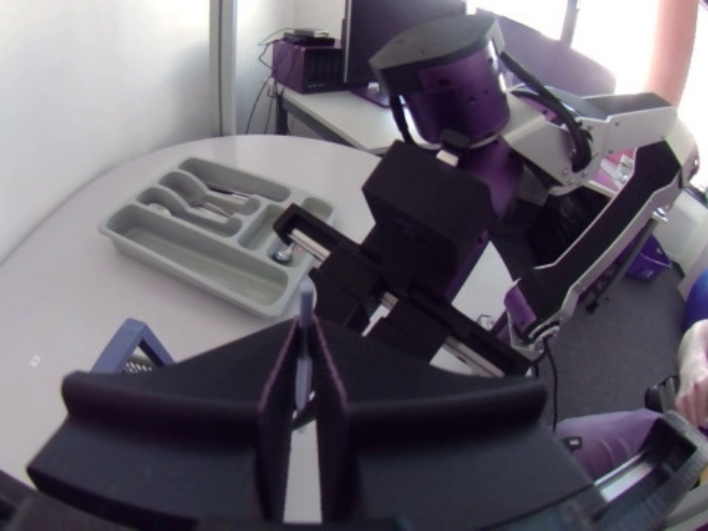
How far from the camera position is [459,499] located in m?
0.032

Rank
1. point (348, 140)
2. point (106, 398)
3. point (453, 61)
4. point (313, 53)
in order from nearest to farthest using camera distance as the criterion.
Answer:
point (106, 398)
point (453, 61)
point (348, 140)
point (313, 53)

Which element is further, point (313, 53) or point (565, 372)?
point (565, 372)

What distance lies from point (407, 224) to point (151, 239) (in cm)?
55.4

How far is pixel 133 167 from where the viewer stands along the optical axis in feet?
2.231

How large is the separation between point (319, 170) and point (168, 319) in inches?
19.98

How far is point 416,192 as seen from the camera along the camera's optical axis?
0.377ft

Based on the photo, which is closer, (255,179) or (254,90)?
(255,179)

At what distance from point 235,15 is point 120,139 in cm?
45.7

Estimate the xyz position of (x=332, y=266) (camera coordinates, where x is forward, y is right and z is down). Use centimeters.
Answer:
(16.6, -1.1, 0.0)

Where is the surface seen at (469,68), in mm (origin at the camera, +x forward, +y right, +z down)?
(132, 58, -91)

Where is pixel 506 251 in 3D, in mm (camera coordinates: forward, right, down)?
(1930, 953, -72)

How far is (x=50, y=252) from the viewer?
44.7cm

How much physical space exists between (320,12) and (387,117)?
42.80 inches

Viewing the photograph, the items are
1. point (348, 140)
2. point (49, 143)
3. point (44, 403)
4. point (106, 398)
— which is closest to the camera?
point (106, 398)

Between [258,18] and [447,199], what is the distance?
166.8 cm

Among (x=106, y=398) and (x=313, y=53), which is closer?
(x=106, y=398)

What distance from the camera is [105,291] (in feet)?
1.411

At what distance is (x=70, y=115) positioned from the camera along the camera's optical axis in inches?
19.35

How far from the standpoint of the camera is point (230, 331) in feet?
1.441

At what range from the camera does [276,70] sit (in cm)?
119.9

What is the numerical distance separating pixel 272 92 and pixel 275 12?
0.582 meters

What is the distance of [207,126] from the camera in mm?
1130
